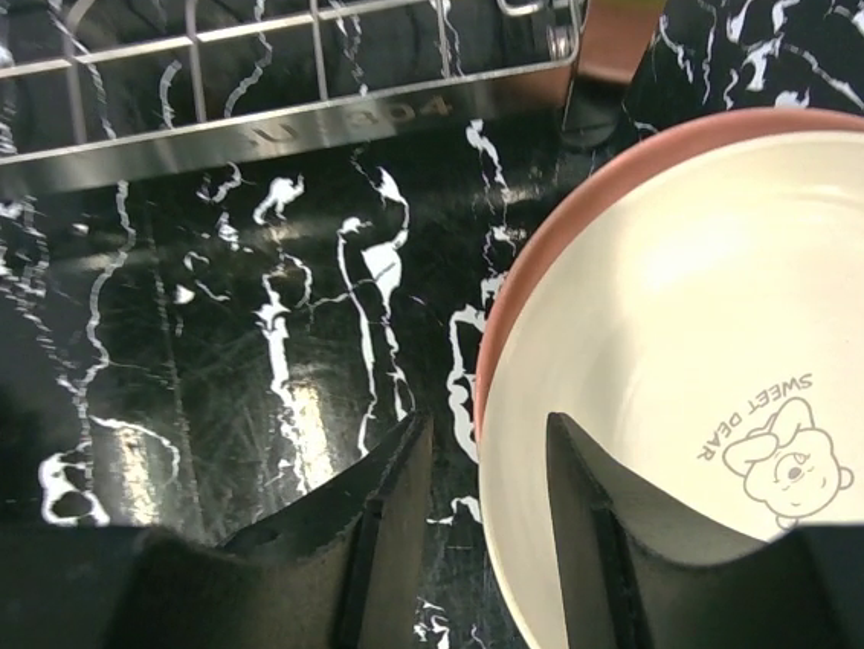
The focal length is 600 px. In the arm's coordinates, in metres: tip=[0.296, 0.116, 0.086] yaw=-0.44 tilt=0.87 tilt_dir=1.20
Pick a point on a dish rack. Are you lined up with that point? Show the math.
Dish rack: at (138, 77)
Going straight down, the gripper lands at: (498, 411)
Error right in the image ≈ -0.140 m
Error up in the image ≈ 0.126 m
Image right, in the arm's axes = (cos(yaw), sin(yaw)) = (cos(-0.44), sin(-0.44)) = (0.905, -0.426)
Image up, in the arm's axes = (-sin(yaw), cos(yaw)) = (0.426, 0.905)
Move = error right × image right + error up × image up = -0.140 × (0.905, -0.426) + 0.126 × (0.426, 0.905) = (-0.073, 0.174) m
Target = tip + move = (0.296, 0.116) + (-0.073, 0.174) = (0.223, 0.290) m
Length of the move = √((-0.073)² + 0.174²) = 0.189 m
Lined up (within 0.02 m)? 0.189 ≥ 0.02, so no
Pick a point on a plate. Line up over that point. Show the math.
Plate: at (754, 329)
Going straight down, the gripper lands at: (498, 411)
Error right in the image ≈ 0.084 m
Error up in the image ≈ 0.025 m
Image right, in the arm's axes = (cos(yaw), sin(yaw)) = (cos(-0.44), sin(-0.44)) = (0.905, -0.426)
Image up, in the arm's axes = (-sin(yaw), cos(yaw)) = (0.426, 0.905)
Move = error right × image right + error up × image up = 0.084 × (0.905, -0.426) + 0.025 × (0.426, 0.905) = (0.087, -0.013) m
Target = tip + move = (0.296, 0.116) + (0.087, -0.013) = (0.383, 0.103) m
Length of the move = √(0.087² + (-0.013)²) = 0.088 m
Lined up before the move (within 0.02 m)? 0.088 ≥ 0.02, so no
